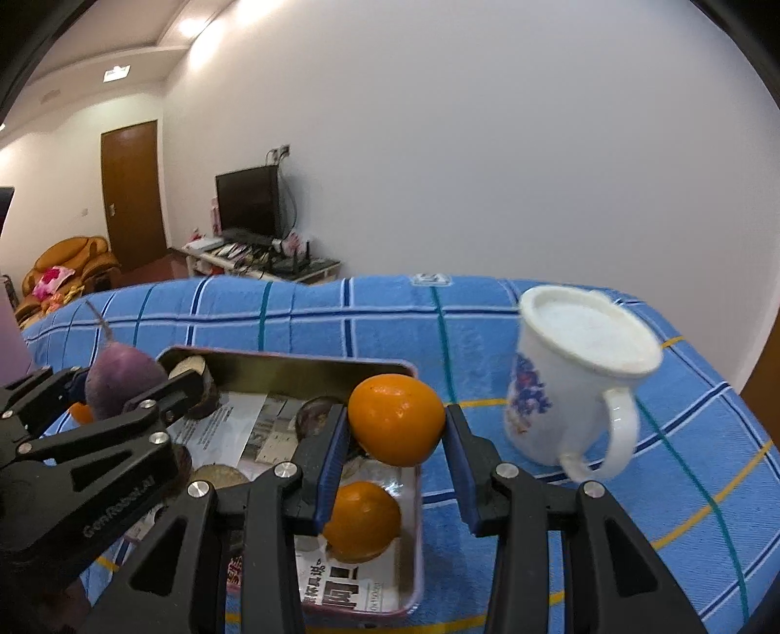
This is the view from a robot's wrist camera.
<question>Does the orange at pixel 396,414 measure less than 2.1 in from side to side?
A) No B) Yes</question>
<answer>B</answer>
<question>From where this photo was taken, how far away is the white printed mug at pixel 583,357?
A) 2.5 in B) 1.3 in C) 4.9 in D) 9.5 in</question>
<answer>C</answer>
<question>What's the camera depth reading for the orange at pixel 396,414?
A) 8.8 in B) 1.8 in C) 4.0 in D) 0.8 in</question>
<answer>C</answer>
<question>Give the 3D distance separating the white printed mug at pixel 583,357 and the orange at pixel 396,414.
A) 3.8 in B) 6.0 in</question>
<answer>A</answer>
